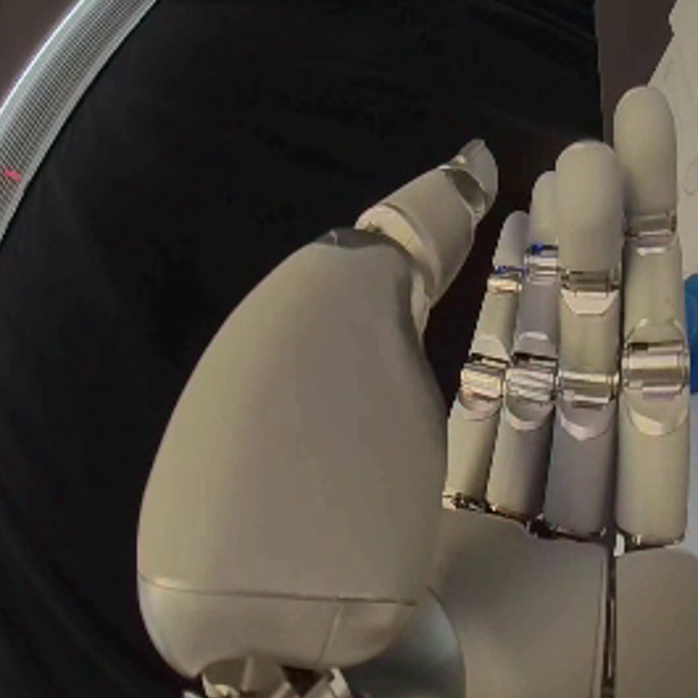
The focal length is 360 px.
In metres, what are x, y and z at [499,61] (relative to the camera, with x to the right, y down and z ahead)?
(0.376, -0.602, 0.748)

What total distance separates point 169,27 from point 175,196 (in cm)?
66.3

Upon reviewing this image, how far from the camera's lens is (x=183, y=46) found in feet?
3.104

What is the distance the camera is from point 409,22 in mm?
814

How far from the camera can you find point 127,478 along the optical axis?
0.677 m

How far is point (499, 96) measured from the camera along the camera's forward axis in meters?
0.728

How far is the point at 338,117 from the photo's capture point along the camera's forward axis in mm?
777

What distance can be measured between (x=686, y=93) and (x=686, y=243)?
4.37 inches

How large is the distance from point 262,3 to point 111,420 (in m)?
1.048

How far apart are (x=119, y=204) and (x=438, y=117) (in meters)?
0.851

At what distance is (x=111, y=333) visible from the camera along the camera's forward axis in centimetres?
76.9

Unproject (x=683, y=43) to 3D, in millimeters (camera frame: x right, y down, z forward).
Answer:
(263, -195, 156)

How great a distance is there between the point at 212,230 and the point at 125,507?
50.1 centimetres

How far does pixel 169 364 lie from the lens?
0.734 m

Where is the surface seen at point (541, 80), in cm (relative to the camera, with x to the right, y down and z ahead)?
(48.3, -55.7, 71.9)

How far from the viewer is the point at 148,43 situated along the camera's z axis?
0.999 metres

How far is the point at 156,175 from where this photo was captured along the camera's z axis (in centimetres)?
83.6

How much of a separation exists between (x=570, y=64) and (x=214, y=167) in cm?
97.3
